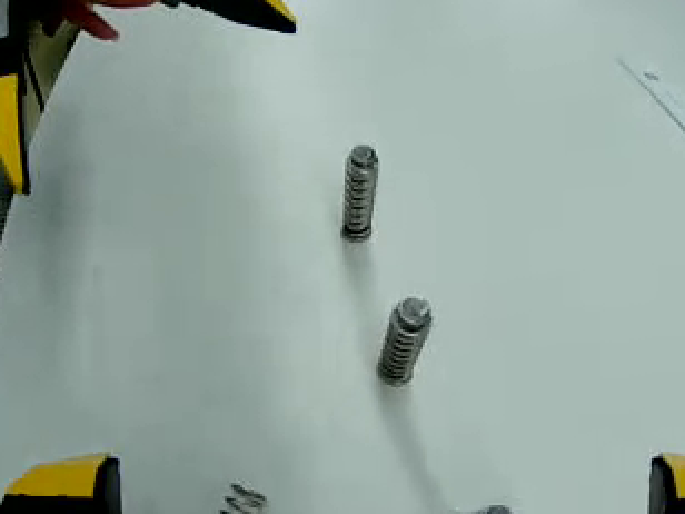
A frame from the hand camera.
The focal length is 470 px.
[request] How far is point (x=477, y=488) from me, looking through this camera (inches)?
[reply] 7.2
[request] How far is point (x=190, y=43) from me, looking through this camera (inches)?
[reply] 15.2
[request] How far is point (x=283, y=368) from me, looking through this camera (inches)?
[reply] 8.5
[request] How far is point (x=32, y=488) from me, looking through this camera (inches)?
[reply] 3.2
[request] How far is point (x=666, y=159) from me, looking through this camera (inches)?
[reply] 12.7
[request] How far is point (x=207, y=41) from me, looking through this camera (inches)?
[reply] 15.3
